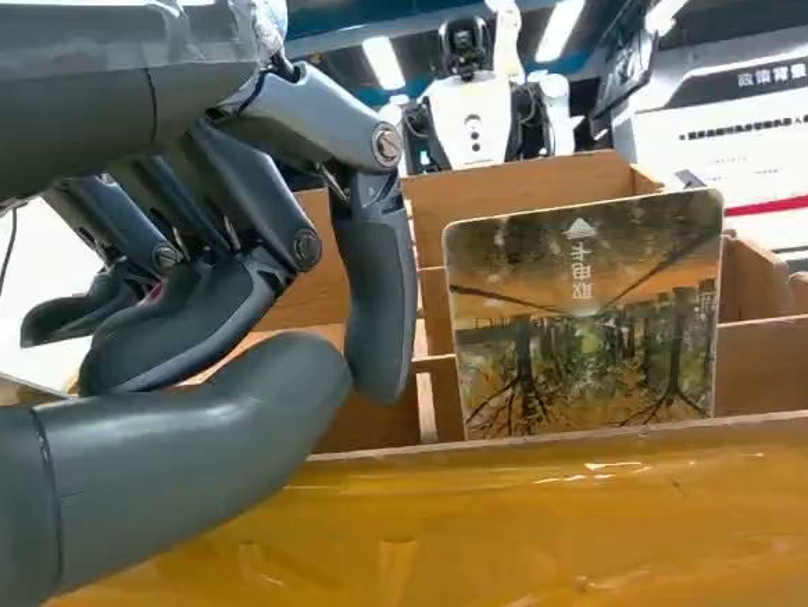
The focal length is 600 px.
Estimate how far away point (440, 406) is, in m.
0.12
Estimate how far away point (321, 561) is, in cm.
9.8
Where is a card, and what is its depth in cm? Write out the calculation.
Position in the image: (581, 317)
Edge pixels: (452, 329), (717, 301)
Apparent size = √((717 − 452)² + (329 − 301)²) = 266 px
Physical size ≈ 4.2 cm
Distance from the camera = focal length × physical size ÷ apparent size = 600 × 4.2 ÷ 266 = 9.5 cm
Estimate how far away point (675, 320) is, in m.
0.10
